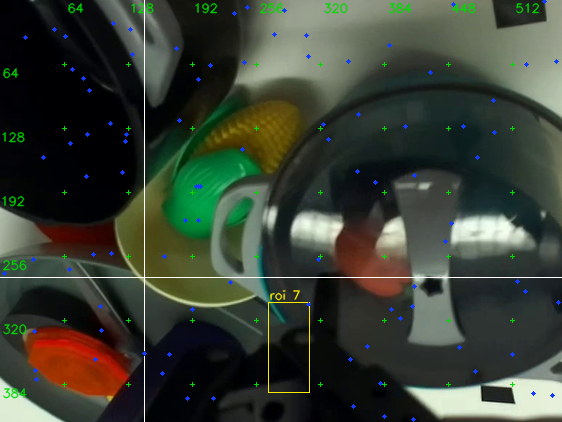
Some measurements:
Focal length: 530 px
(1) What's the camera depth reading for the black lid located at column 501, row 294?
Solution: 160 millimetres
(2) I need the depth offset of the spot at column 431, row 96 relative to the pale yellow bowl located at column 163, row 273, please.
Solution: -97 millimetres
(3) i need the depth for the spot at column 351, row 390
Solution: 93 millimetres
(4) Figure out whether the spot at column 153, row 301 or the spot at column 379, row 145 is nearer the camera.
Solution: The spot at column 379, row 145
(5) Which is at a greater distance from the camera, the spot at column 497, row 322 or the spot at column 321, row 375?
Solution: The spot at column 497, row 322
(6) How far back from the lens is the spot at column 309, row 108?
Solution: 248 millimetres
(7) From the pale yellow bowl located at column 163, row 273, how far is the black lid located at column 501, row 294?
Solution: 145 millimetres
